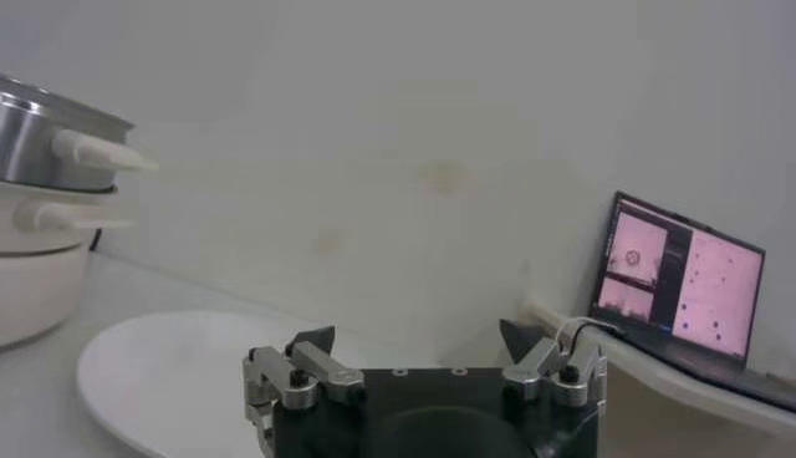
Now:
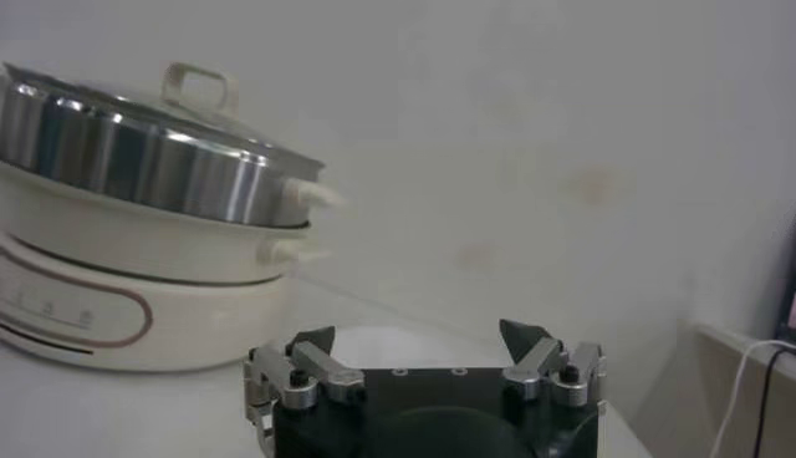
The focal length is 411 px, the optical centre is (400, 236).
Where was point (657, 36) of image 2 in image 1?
[502, 43]
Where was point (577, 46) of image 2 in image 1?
[433, 42]
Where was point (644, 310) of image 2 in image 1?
[487, 294]
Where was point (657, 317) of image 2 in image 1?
[497, 301]
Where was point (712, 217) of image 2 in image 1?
[543, 210]
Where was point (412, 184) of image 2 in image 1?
[266, 165]
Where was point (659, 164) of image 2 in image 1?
[502, 160]
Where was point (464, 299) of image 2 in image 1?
[319, 285]
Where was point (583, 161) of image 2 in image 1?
[436, 152]
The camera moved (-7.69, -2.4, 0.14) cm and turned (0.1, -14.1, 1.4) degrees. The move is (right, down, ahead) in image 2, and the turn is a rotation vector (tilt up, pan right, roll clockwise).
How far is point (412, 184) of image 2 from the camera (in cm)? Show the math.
Match in image 1: (266, 165)
Lens distortion: small
Corrected for the turn = (266, 165) rotated by (-0.1, 14.1, -1.4) degrees = (370, 171)
Parallax in x = 370 - 412 = -42 px
Pixels from centre = 370 - 400 = -30 px
Depth = (focal length · move right - pixels from centre · move ahead) / parallax = (411 · (-7.69) - (-30) · 0.14) / (-42) = (-3160.59 - (-4.2)) / (-42) = -3156.39 / (-42) = 75.2 cm
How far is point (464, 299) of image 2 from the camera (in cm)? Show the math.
Match in image 1: (319, 285)
Lens distortion: small
Corrected for the turn = (319, 285) rotated by (-0.1, 14.1, -1.4) degrees = (422, 286)
Parallax in x = 422 - 464 = -42 px
Pixels from centre = 422 - 400 = 22 px
Depth = (focal length · move right - pixels from centre · move ahead) / parallax = (411 · (-7.69) - 22 · 0.14) / (-42) = (-3160.59 - 3.08) / (-42) = -3163.67 / (-42) = 75.3 cm
